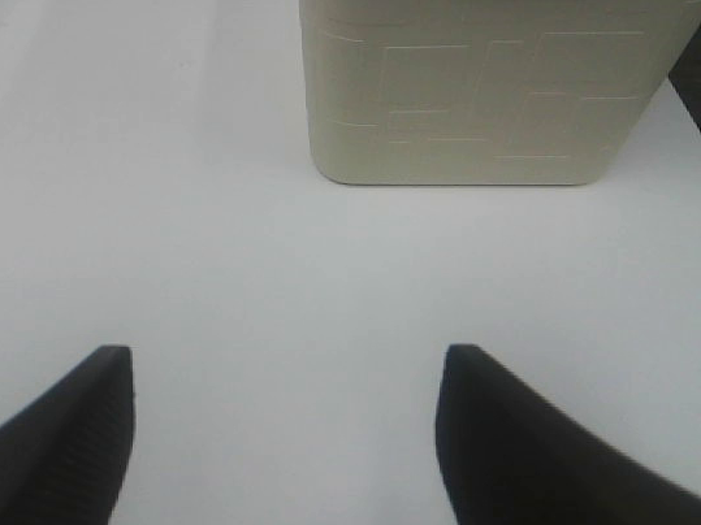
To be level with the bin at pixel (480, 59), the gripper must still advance 24 cm.
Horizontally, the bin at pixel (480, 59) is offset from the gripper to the right.
